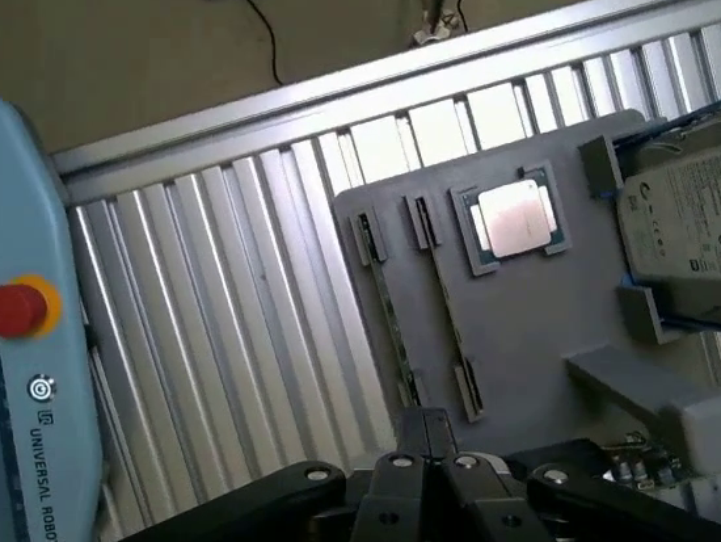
Let me know whether the surface at <462, 295> is farther from the camera than 16 centimetres. Reply YES or NO.
Answer:
YES
How far is the grey holder plate near <538, 335> from where the picture was taken (centimeters)? Round it. Say it as you would aloud.
Answer:
thirty-three centimetres
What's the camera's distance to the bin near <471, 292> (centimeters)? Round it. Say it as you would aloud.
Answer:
no bin visible
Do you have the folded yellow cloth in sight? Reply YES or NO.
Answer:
NO
Looking at this photo, what's the depth of the surface at <177, 189> (centimeters)? Round it. Say it as you would aloud.
Answer:
thirty-five centimetres
